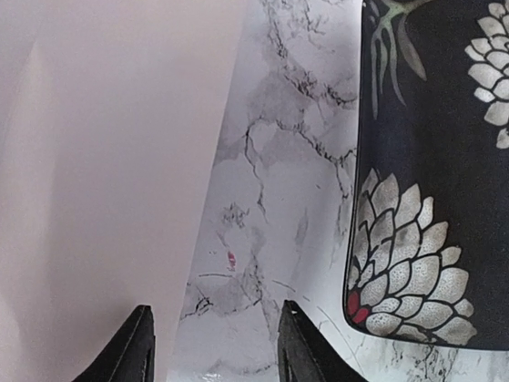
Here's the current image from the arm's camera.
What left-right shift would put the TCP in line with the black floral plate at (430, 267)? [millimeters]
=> Something like 105 millimeters to the right.
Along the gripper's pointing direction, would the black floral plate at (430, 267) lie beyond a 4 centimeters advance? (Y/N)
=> N
